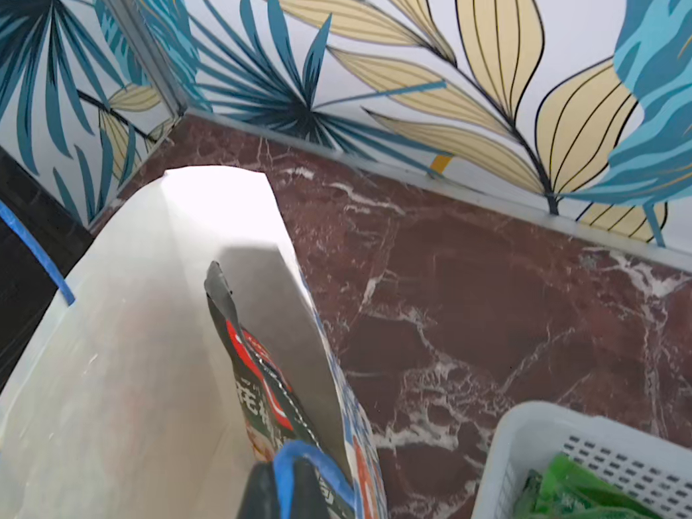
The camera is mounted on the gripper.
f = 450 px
Seen from the camera, which is farther off, point (212, 32) or point (458, 338)? -> Point (212, 32) is further away.
Along the viewing direction, how far away is point (275, 91)? -> Roughly 673 millimetres.
Depth reading at point (356, 67)? -> That's 564 millimetres.
How far is point (557, 402) from point (455, 226)? -> approx 216 millimetres
What depth would a depth sensor at the camera report for point (455, 226)? -> Estimated at 601 millimetres.
Need depth of point (557, 402) from the camera. -> The camera is 491 millimetres from point (557, 402).
Tell me the distance from the camera to point (12, 52). -> About 547 millimetres from the camera.
